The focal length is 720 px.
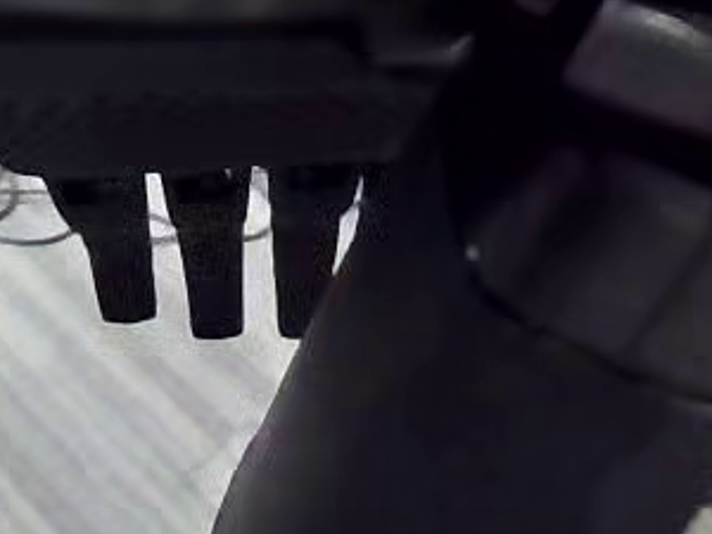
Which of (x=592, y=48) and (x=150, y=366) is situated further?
(x=150, y=366)

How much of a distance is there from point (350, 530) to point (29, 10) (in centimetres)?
4.8

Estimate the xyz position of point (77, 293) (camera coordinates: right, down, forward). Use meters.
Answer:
(-0.324, 0.029, 0.801)

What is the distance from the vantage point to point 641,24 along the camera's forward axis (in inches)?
1.91

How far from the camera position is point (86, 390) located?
723 mm

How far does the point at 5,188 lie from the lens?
0.861m

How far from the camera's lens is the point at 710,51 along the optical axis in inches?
1.91

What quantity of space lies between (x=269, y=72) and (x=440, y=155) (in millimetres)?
16

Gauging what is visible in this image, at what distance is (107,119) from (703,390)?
0.171 feet

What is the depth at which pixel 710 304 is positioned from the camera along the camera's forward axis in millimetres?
49

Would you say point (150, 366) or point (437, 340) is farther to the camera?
point (150, 366)

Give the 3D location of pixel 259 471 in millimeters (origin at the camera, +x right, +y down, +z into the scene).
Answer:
(-10, 20, 69)

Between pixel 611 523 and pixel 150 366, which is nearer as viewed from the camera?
pixel 611 523

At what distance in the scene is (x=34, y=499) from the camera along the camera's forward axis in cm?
62.3

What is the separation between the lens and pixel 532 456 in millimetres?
55

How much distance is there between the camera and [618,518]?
5.5 centimetres

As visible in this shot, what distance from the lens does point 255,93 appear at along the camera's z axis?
0.202 feet

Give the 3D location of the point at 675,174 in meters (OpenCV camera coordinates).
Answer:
(0.019, -0.005, 0.048)
